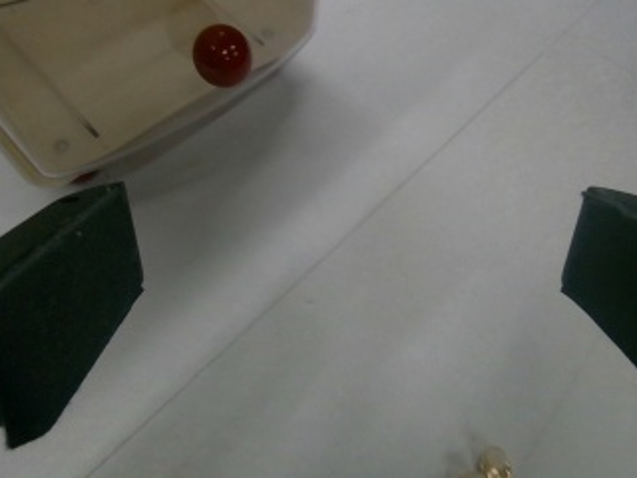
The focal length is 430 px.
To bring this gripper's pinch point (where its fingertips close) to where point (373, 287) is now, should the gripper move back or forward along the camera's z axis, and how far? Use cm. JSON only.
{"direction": "forward", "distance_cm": 4.7}

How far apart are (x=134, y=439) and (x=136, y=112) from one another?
0.111 m

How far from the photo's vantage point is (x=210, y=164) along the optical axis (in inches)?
6.81

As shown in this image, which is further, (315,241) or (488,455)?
(315,241)

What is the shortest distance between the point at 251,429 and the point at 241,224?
7.1cm

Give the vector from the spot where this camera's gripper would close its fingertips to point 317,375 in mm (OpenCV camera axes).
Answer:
(-6, 49, 32)

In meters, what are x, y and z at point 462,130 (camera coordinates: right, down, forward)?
(0.065, -0.049, 0.192)

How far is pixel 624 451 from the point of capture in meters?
0.136

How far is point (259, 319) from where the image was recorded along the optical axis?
0.146 metres

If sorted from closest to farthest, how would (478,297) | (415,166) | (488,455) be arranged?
(488,455) < (478,297) < (415,166)

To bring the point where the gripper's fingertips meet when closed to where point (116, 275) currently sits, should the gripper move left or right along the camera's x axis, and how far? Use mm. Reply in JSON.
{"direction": "left", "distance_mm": 43}

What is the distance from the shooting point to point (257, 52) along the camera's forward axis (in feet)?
0.586

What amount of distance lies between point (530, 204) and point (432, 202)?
4.2cm

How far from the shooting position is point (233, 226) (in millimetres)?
162

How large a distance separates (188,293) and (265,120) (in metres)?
0.082

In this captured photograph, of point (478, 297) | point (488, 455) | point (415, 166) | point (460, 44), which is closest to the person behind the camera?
point (488, 455)

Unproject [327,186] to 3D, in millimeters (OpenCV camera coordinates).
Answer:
(4, -21, 173)

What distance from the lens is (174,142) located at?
176 millimetres

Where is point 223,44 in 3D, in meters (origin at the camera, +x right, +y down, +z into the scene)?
(-0.027, -0.054, 0.121)

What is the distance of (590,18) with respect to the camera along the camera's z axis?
0.239 metres

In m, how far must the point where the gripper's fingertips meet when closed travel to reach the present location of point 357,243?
0.056

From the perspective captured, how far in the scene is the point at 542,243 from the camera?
169 mm

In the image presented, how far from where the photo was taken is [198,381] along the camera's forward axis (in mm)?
136

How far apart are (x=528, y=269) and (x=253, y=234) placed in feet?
0.344

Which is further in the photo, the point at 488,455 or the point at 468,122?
the point at 468,122

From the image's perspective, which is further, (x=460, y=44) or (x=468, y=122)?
(x=460, y=44)

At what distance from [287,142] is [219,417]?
108mm
